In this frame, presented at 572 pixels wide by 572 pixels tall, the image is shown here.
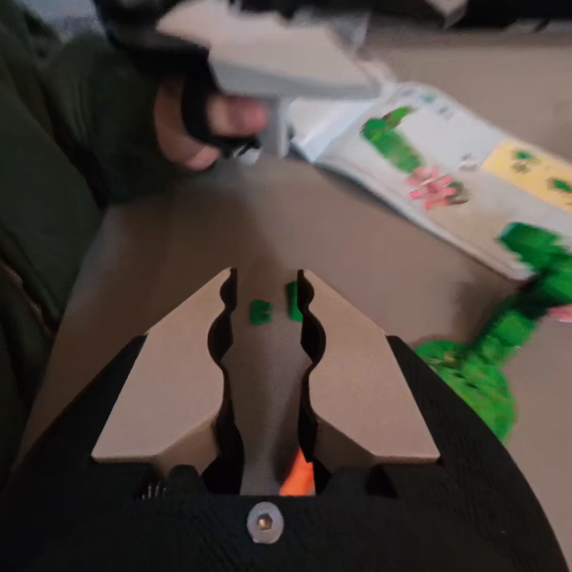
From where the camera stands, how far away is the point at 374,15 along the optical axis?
0.13 metres

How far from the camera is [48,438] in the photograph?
62mm

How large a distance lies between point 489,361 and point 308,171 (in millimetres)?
184

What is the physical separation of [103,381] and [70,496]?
0.03 m

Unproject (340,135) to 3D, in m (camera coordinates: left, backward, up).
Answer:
(-0.044, -0.283, 0.127)

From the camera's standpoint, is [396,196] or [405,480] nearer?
[405,480]

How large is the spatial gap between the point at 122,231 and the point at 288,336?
146 mm

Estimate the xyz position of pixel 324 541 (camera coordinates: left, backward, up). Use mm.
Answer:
(-5, -47, -38)

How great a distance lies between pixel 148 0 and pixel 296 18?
6.6 centimetres

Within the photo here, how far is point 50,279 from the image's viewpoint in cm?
18.8

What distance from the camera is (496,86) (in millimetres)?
317

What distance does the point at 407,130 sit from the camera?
277 mm

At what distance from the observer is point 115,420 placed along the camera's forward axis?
0.07 meters

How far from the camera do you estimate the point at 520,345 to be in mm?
186

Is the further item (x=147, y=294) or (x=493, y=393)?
(x=147, y=294)

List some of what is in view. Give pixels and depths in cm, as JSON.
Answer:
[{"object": "open instruction booklet", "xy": [465, 167], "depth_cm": 26.8}, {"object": "green build", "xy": [498, 340], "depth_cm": 19.0}]

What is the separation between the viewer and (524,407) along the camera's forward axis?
18.7 cm
